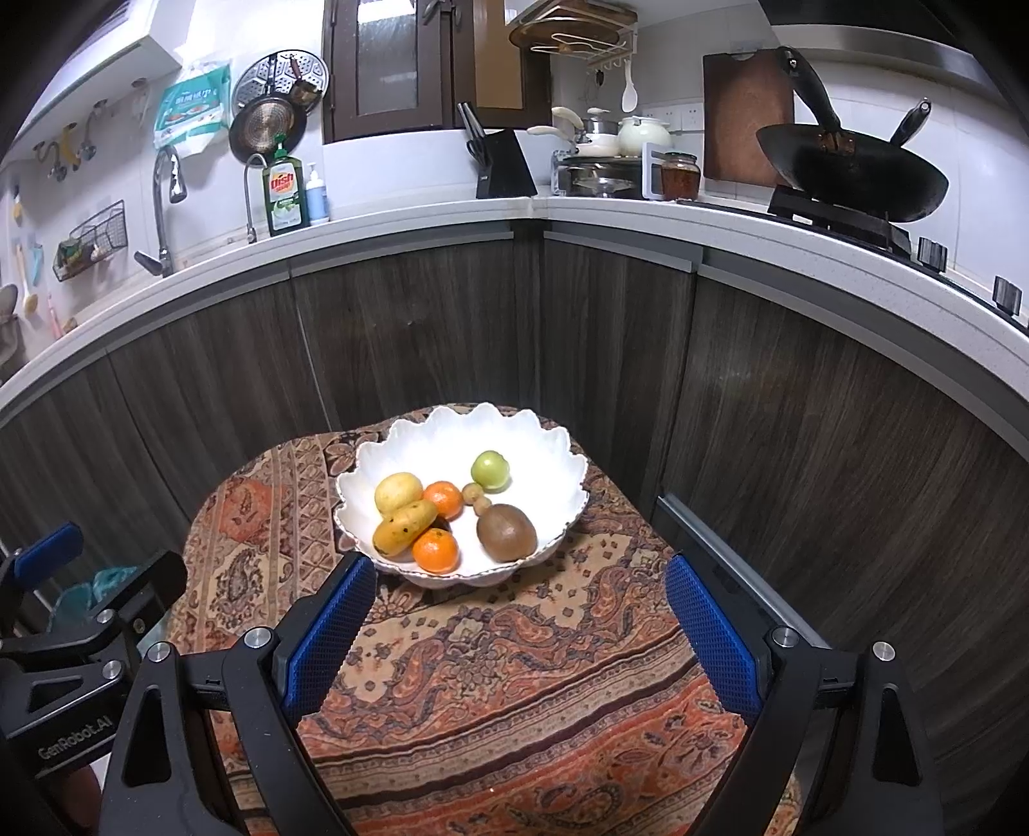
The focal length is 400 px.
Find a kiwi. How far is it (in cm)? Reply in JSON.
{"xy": [505, 532], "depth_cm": 37.8}
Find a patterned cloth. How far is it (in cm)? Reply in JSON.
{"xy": [552, 701], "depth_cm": 28.0}
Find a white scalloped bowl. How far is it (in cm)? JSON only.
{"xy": [441, 448], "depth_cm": 53.2}
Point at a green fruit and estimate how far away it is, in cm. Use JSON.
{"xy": [491, 468], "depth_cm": 47.1}
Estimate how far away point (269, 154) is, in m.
0.67
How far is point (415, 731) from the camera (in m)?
0.26
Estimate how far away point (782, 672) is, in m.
0.06
